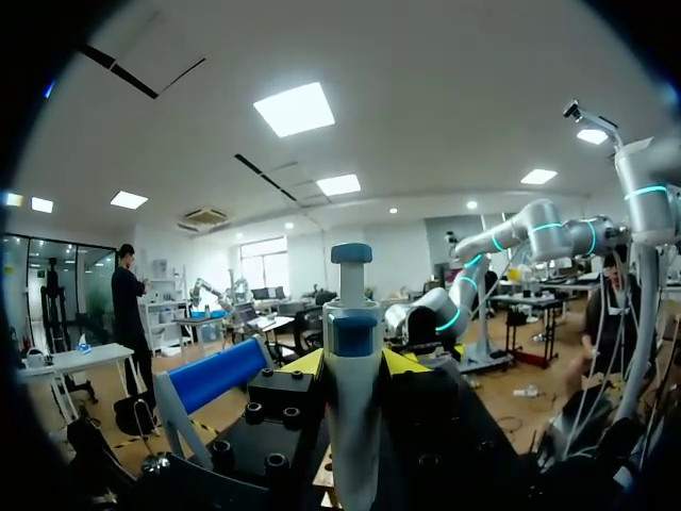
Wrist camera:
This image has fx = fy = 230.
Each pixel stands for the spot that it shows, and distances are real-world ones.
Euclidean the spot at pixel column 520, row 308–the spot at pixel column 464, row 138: 3.58 m
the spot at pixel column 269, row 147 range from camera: 2.13 m
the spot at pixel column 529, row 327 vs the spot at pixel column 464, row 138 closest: the spot at pixel column 464, row 138
